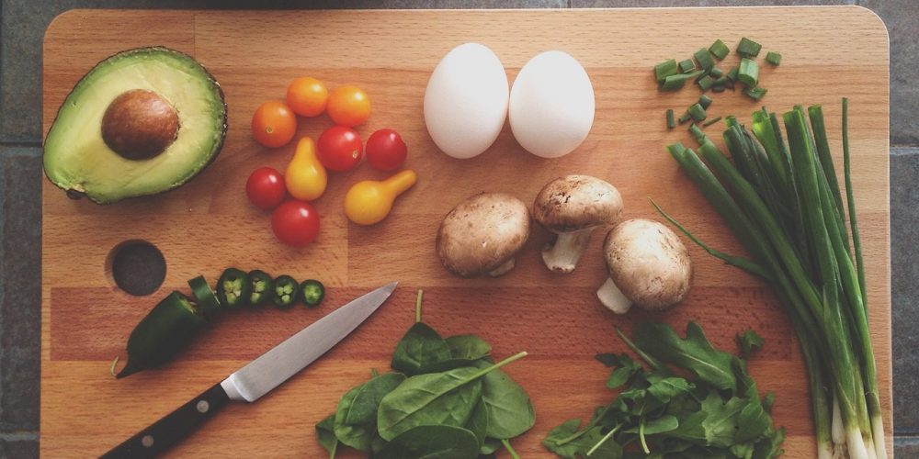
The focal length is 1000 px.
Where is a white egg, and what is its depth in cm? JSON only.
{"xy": [466, 101], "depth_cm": 48.4}
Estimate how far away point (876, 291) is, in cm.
52.6
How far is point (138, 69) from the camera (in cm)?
48.4
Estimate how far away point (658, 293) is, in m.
0.49
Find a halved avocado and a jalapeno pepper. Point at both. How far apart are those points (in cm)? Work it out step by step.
Halved avocado: at (136, 126), depth ≈ 46.5 cm
Jalapeno pepper: at (162, 333), depth ≈ 50.7 cm
Offset across the image ≈ 10.1 cm
Depth offset = 50.7 - 46.5 = 4.2 cm
Total distance = √(offset across the image² + depth offset²) = √(10.1² + 4.2²) = 10.9 cm
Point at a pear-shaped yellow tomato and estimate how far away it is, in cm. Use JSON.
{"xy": [376, 197], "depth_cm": 50.8}
